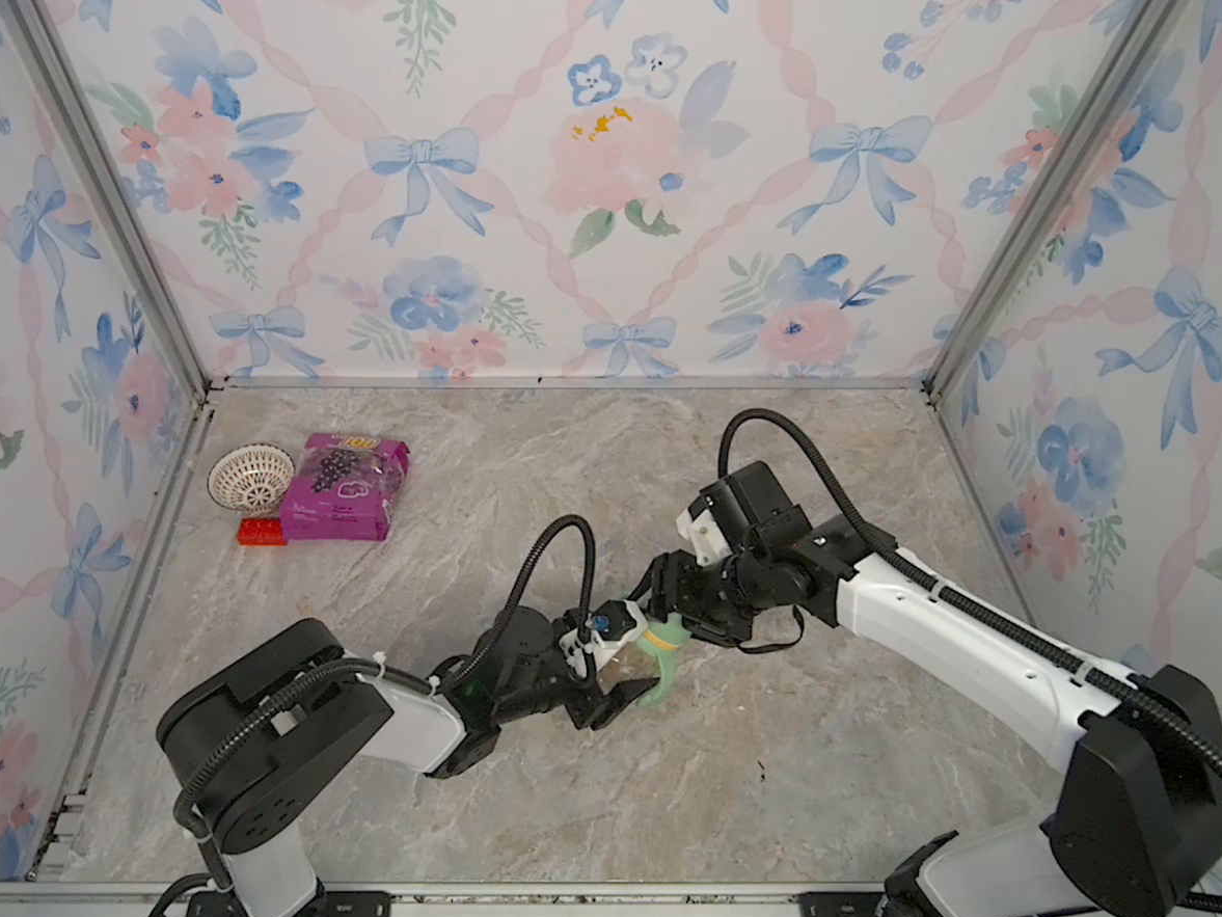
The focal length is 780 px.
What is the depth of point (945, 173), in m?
0.998
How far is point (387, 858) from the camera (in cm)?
80.5
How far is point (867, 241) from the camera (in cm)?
107.6
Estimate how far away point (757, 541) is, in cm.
66.0
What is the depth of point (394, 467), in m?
1.066
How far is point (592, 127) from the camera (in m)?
0.957
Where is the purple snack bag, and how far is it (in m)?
(343, 485), 1.023 m
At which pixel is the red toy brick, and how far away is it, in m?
(251, 530), 1.042 m
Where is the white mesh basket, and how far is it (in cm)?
(252, 476), 109.6 cm
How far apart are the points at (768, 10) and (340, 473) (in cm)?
75.1
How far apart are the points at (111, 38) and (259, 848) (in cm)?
86.6
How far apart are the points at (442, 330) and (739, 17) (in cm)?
57.5
